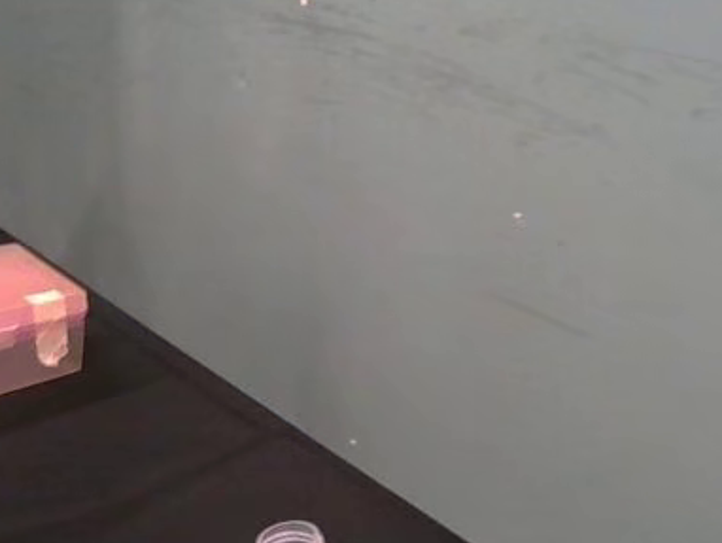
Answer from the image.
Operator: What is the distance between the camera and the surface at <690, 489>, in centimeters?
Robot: 64.9 cm
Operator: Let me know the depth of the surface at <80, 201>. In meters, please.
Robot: 1.168 m
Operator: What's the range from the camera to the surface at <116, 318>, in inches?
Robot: 20.5 in
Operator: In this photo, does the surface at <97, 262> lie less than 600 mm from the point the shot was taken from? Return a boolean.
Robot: false
